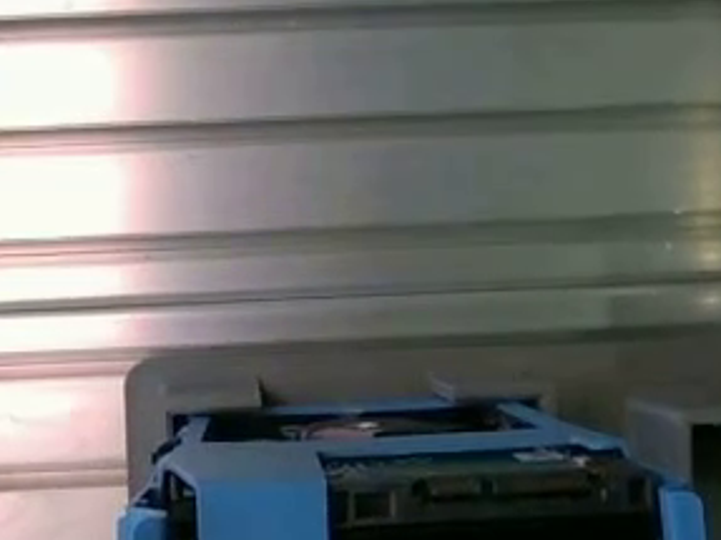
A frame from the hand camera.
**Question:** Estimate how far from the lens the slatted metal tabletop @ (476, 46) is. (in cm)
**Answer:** The distance between the lens and the slatted metal tabletop @ (476, 46) is 36.3cm.

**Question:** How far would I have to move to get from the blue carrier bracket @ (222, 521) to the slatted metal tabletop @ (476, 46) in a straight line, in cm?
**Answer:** The distance separating the blue carrier bracket @ (222, 521) and the slatted metal tabletop @ (476, 46) is roughly 22.4cm.

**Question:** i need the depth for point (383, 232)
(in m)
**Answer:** The distance between the lens and point (383, 232) is 0.359m.

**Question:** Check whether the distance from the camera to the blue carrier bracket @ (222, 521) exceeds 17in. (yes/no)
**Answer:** no

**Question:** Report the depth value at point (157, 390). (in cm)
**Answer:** From the viewpoint of this photo, point (157, 390) is 34.0cm away.

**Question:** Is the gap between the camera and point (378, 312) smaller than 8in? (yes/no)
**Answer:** no

